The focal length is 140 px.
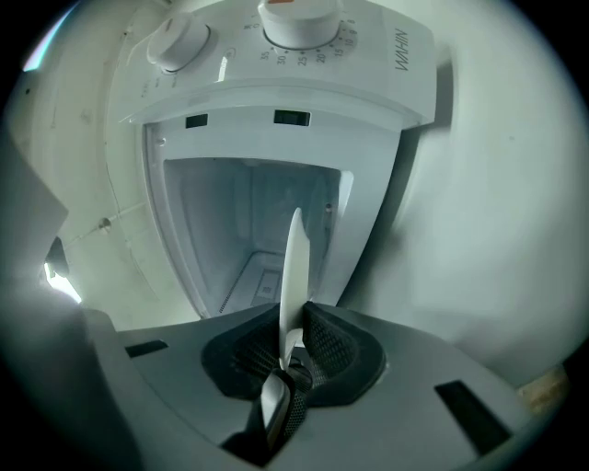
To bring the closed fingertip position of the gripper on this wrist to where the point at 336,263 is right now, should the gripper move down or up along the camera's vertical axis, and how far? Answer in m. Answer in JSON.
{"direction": "up", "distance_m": 0.025}

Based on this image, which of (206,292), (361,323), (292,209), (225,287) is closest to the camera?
(361,323)

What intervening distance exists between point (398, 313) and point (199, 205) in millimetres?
251

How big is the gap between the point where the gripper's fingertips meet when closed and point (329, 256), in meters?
0.060

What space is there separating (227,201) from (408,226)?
0.285 m

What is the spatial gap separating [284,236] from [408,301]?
1.213ft

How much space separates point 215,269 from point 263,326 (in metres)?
0.212

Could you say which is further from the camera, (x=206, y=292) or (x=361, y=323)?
(x=206, y=292)

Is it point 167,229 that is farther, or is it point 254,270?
point 254,270

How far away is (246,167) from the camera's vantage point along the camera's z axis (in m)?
0.295

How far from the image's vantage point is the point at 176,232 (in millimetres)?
136

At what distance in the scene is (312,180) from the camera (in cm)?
33.3

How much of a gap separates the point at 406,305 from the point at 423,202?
7.4 centimetres

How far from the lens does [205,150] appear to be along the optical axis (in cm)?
9.5

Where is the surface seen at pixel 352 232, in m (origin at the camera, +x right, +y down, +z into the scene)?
(0.050, -0.003, 0.119)

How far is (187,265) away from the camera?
0.530 ft

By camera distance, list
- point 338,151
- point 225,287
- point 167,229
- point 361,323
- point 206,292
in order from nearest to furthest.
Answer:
point 361,323 → point 338,151 → point 167,229 → point 206,292 → point 225,287

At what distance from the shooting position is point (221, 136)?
8.9 cm

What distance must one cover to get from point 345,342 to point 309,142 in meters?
0.127

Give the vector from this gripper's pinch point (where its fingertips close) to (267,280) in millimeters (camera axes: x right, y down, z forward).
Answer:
(-75, 72, 276)

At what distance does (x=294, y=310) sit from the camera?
95mm

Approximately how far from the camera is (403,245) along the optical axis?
0.309ft

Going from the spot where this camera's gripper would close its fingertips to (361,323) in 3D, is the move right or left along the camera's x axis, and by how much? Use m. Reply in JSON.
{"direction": "right", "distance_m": 0.045}

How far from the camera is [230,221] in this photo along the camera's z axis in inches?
11.30

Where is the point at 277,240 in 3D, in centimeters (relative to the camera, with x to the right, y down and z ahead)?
(-5.8, 1.4, 43.4)

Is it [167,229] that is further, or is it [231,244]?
[231,244]

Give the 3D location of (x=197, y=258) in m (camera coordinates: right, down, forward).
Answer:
(-0.146, 0.034, 0.181)
